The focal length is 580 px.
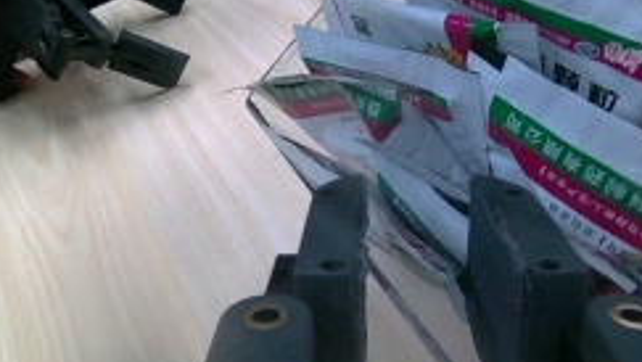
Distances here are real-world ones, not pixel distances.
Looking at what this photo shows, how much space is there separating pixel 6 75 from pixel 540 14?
0.362 metres

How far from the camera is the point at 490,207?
0.090 meters

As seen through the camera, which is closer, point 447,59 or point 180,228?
point 447,59

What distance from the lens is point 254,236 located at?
9.85 inches

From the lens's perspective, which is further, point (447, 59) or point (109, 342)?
point (109, 342)

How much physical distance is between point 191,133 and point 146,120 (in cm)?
3.7

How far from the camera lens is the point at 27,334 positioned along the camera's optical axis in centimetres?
24.4

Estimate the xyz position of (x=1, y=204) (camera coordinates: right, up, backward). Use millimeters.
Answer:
(-166, -13, -313)

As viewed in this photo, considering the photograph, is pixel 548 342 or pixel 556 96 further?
pixel 556 96

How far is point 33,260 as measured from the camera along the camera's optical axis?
27.5cm

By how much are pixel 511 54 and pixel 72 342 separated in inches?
7.96

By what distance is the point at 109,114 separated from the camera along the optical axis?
0.350 metres

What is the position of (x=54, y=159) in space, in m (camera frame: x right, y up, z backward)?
(-0.146, 0.012, -0.330)

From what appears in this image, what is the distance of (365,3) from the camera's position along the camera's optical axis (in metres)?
0.148

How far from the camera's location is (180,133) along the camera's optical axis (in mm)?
317

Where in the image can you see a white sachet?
(431, 220)

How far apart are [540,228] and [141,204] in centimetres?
23.4

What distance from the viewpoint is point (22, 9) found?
31.3cm
